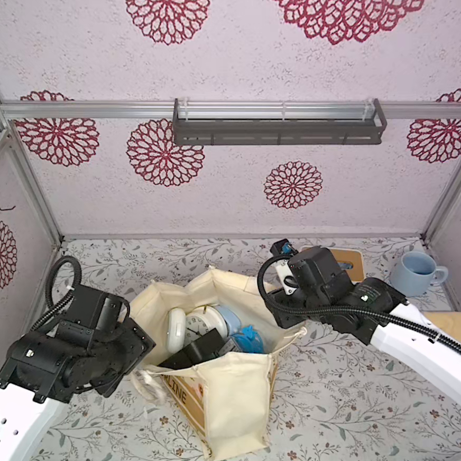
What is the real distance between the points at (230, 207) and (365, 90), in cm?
47.7
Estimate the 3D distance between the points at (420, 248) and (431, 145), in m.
0.319
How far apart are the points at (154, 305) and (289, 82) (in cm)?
60.0
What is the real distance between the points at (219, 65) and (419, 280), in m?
0.756
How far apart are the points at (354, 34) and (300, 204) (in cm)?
47.4
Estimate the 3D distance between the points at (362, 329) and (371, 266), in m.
0.685
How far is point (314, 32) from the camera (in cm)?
83.0
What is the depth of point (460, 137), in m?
1.026
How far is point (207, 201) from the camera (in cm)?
117.4
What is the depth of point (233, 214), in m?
1.221
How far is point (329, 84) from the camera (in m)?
0.916
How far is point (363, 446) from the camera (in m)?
0.841
